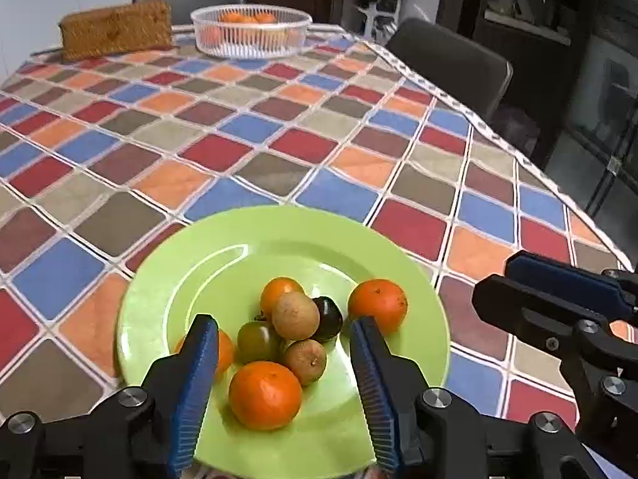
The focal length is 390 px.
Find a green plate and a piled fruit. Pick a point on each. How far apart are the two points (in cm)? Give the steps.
Green plate: at (161, 301), depth: about 25.0 cm
Piled fruit: at (295, 315), depth: about 21.7 cm
Offset across the image: about 8.9 cm
Depth offset = 25.0 - 21.7 = 3.3 cm
Total distance = sqrt(offset across the image^2 + depth offset^2) = sqrt(8.9^2 + 3.3^2) = 9.5 cm
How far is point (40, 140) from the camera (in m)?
0.439
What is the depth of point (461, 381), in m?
0.232
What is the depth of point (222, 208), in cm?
35.3
